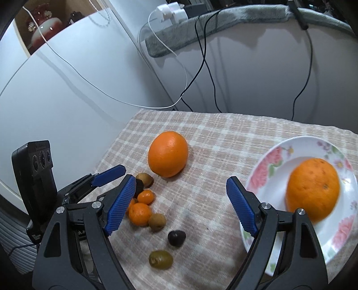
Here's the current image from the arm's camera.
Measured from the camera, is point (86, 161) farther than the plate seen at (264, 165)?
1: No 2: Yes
2
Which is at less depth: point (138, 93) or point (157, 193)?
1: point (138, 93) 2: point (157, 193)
2
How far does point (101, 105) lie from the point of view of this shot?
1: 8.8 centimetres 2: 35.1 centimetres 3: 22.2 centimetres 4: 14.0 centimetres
2
